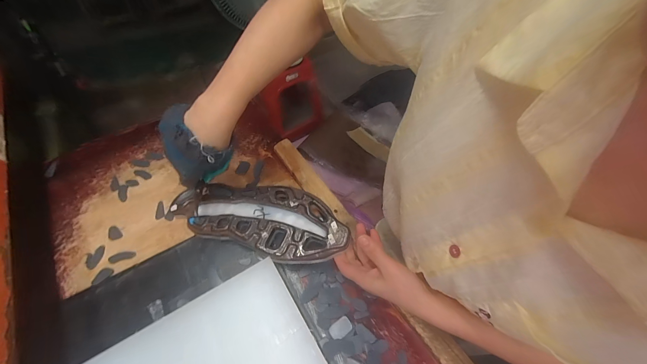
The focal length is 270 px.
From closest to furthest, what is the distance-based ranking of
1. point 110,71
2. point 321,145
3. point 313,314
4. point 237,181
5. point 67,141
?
point 313,314, point 237,181, point 67,141, point 321,145, point 110,71

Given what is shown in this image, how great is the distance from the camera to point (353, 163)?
1.36m

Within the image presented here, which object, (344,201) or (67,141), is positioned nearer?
(67,141)

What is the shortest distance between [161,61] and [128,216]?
1738 millimetres

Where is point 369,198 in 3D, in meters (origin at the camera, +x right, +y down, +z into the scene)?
(0.211, 0.075, 1.269)

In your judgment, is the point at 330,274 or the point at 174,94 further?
the point at 174,94

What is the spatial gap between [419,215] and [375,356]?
0.21 meters

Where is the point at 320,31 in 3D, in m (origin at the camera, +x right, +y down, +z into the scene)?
(-0.004, -0.189, 0.345)

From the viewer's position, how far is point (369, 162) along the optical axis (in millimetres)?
1371

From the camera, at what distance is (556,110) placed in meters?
0.14

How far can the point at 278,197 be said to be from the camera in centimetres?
44.3

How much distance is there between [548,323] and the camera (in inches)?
7.99

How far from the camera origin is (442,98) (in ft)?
0.70

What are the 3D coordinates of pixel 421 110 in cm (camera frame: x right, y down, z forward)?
(8.1, -5.9, 22.8)

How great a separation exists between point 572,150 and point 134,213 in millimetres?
564

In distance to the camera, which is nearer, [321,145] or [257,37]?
[257,37]

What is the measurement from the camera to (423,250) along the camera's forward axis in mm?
287

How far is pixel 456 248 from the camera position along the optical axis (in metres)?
0.25

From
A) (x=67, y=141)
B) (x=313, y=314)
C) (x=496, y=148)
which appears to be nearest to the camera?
(x=496, y=148)

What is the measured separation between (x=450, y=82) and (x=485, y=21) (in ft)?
0.14

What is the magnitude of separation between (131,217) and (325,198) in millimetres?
330

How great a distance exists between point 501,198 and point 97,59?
2.10 meters

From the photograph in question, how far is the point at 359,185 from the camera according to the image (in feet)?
4.26
